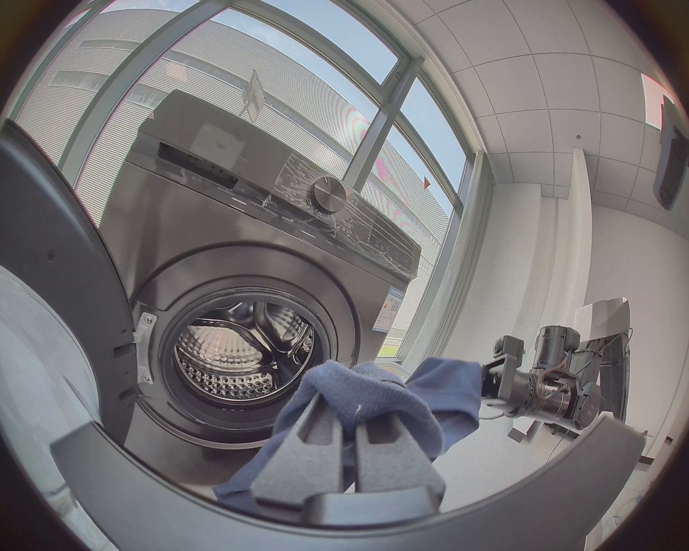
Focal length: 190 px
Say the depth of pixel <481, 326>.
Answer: about 1.93 metres
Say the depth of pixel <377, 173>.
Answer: about 1.27 metres
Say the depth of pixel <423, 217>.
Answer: about 1.72 metres
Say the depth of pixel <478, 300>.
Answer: about 2.03 metres
